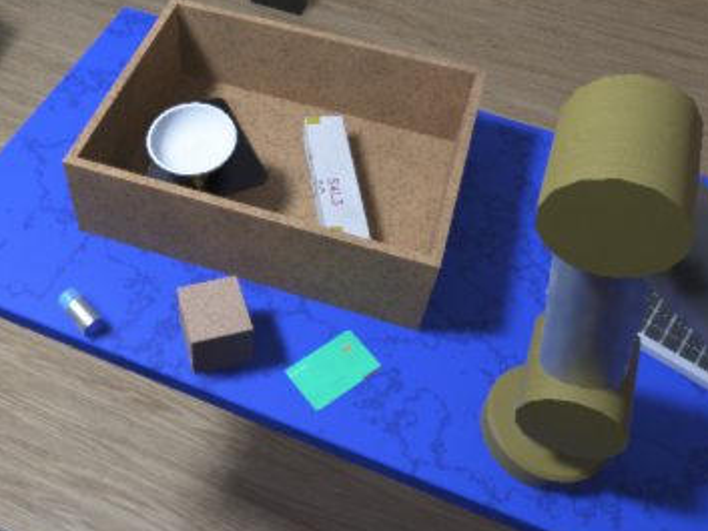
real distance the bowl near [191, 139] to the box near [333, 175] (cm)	17.2
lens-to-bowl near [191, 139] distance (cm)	89.9
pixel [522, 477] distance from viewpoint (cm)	79.5
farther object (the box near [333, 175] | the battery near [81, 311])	box
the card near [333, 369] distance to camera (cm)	84.8
